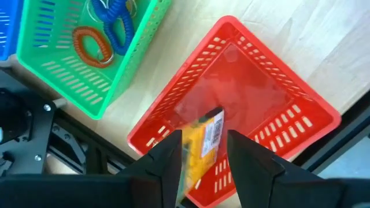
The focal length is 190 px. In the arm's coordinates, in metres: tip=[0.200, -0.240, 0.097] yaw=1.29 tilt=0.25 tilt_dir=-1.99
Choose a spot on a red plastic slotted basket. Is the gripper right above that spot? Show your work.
Red plastic slotted basket: at (242, 109)
Spot straight below the gripper: (219, 94)
Gap right in the image ≈ 0.027 m
Gap up in the image ≈ -0.016 m
Image right, in the arm's axes = (cos(yaw), sin(yaw)) = (cos(1.29), sin(1.29)) = (0.277, 0.961)
Image up, in the arm's axes = (-sin(yaw), cos(yaw)) = (-0.961, 0.277)
Move = gap right × image right + gap up × image up = 0.027 × (0.277, 0.961) + (-0.016) × (-0.961, 0.277) = (0.023, 0.022) m
New position = tip + move = (0.200, -0.240) + (0.023, 0.022) = (0.223, -0.218) m
Distance to move = √(0.023² + 0.022²) = 0.032 m
Lined up (within 0.02 m)? 0.032 ≥ 0.02, so no
